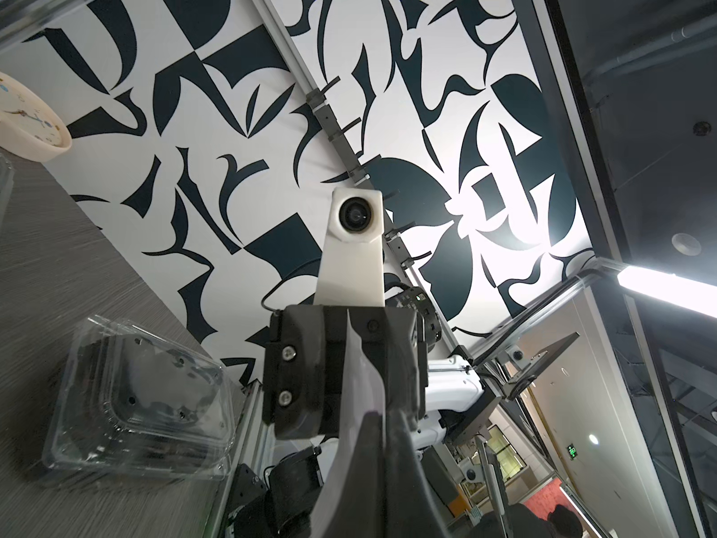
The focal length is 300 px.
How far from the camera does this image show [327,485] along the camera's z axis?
70 mm

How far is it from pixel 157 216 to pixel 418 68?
614mm

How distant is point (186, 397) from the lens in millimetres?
393

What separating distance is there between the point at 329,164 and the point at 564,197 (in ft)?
2.00

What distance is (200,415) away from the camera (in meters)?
0.40

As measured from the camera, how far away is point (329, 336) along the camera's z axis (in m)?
0.17

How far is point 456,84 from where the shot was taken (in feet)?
2.13

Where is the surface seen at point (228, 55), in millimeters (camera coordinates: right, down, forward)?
(-247, -384, 581)

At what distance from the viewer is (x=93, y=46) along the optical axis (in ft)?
1.81

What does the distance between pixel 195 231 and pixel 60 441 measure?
430 millimetres

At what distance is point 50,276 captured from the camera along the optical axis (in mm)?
425

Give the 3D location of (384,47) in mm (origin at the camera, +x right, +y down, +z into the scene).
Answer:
(56, -436, 614)

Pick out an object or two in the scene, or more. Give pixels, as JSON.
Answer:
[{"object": "sheet", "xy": [354, 381]}]

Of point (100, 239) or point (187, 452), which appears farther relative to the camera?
point (100, 239)

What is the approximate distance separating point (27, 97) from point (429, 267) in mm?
789

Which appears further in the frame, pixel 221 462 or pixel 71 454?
pixel 221 462

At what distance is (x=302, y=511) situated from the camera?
391 millimetres

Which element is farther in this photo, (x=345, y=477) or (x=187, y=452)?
(x=187, y=452)
